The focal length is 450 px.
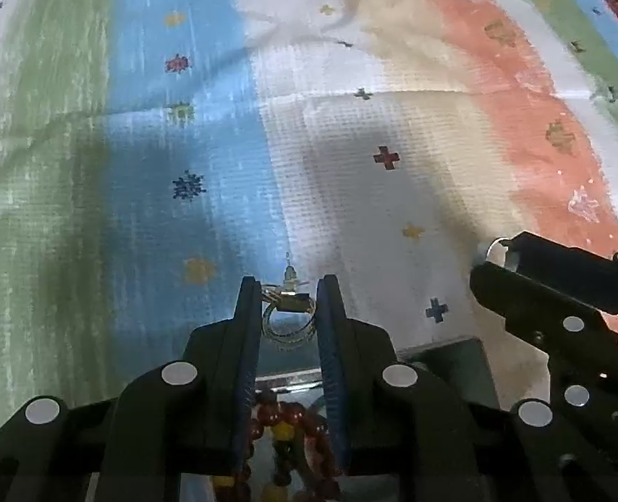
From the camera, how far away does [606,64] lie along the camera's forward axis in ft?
1.46

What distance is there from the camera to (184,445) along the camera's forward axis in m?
0.07

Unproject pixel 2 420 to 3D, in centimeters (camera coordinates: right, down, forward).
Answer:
(-17.6, 10.8, 20.4)

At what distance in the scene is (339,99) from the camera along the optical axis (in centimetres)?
33.1

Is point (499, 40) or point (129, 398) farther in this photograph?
point (499, 40)

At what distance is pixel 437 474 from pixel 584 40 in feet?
1.98

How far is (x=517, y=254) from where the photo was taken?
0.16 m

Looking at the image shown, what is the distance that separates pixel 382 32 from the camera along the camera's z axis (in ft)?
1.21

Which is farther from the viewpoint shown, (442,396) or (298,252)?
(298,252)

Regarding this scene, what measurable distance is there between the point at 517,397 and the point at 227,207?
9.22 inches

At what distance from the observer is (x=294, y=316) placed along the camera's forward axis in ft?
0.39

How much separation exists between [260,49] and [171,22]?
8.9 cm

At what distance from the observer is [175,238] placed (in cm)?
27.5

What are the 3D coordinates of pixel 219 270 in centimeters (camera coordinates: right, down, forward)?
(-5.5, 1.3, 27.4)

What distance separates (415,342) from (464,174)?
0.14 m

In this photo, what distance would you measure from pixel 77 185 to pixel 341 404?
26.1cm

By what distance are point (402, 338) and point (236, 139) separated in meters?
0.18

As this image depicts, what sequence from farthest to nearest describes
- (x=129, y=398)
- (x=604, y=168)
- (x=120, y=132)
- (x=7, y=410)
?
(x=604, y=168), (x=120, y=132), (x=7, y=410), (x=129, y=398)

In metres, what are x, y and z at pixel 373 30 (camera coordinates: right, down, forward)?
(0.062, -0.200, 0.368)

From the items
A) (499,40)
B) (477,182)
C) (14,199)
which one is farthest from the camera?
(499,40)

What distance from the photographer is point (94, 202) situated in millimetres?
270

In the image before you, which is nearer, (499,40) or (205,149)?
(205,149)

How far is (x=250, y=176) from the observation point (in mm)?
298
